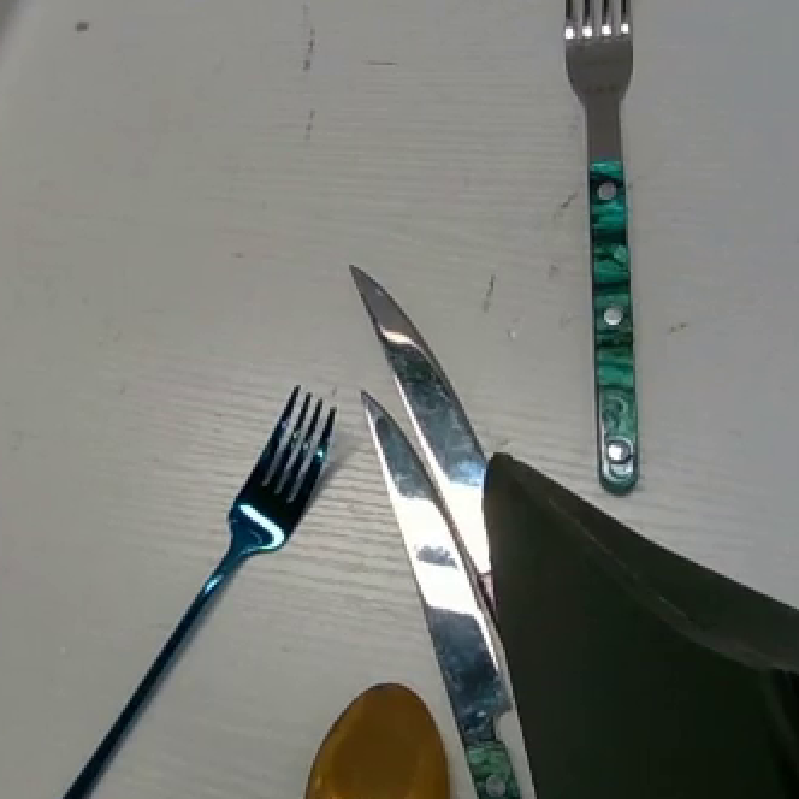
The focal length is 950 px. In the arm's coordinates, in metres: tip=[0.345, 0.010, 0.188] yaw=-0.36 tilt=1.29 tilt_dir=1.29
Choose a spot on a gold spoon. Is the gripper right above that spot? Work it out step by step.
Gold spoon: at (376, 797)
Where the gripper would land: (393, 627)
Error right in the image ≈ -0.005 m
Error up in the image ≈ -0.051 m
Image right, in the arm's axes = (cos(yaw), sin(yaw)) = (cos(-0.36), sin(-0.36)) = (0.936, -0.352)
Image up, in the arm's axes = (-sin(yaw), cos(yaw)) = (0.352, 0.936)
Move = error right × image right + error up × image up = -0.005 × (0.936, -0.352) + (-0.051) × (0.352, 0.936) = (-0.023, -0.046) m
Target = tip + move = (0.345, 0.010) + (-0.023, -0.046) = (0.322, -0.036) m
Length of the move = √((-0.023)² + (-0.046)²) = 0.051 m
Lined up (within 0.02 m)? 0.051 ≥ 0.02, so no
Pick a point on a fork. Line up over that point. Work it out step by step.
Fork: at (595, 32)
Where the gripper would land: (393, 627)
Error right in the image ≈ 0.088 m
Error up in the image ≈ 0.219 m
Image right, in the arm's axes = (cos(yaw), sin(yaw)) = (cos(-0.36), sin(-0.36)) = (0.936, -0.352)
Image up, in the arm's axes = (-sin(yaw), cos(yaw)) = (0.352, 0.936)
Move = error right × image right + error up × image up = 0.088 × (0.936, -0.352) + 0.219 × (0.352, 0.936) = (0.159, 0.174) m
Target = tip + move = (0.345, 0.010) + (0.159, 0.174) = (0.504, 0.184) m
Length of the move = √(0.159² + 0.174²) = 0.236 m
Already lined up (within 0.02 m)? 0.236 ≥ 0.02, so no
